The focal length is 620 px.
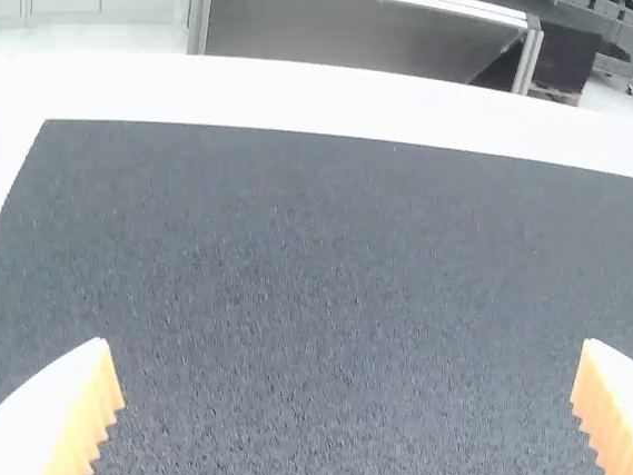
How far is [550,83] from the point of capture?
3.08 meters

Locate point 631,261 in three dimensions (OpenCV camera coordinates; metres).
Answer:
(0.365, 0.026, 0.634)

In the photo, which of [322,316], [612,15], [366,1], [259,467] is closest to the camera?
[259,467]

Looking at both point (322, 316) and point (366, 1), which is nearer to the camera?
point (322, 316)

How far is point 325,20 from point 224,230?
0.85 meters

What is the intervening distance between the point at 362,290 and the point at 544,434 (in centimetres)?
19.6

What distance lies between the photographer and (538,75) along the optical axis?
10.020ft

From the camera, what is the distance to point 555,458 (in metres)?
0.40

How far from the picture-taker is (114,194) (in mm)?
570

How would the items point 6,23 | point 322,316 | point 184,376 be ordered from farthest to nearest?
point 6,23, point 322,316, point 184,376

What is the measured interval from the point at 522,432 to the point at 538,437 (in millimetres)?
14

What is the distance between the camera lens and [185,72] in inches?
33.62

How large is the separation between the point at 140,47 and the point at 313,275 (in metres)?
2.90

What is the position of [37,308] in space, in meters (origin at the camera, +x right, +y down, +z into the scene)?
(-0.224, 0.054, 0.435)

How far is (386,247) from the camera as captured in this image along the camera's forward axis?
1.884ft

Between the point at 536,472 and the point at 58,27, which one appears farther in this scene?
the point at 58,27

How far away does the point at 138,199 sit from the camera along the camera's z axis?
56.9 cm

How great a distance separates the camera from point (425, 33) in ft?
4.27

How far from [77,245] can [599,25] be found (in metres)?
4.09

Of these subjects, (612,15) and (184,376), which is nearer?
(184,376)

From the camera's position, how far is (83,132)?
0.65 m

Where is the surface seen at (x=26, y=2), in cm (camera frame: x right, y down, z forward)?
(-183.8, -147.4, 308.5)

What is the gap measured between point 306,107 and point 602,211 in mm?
416
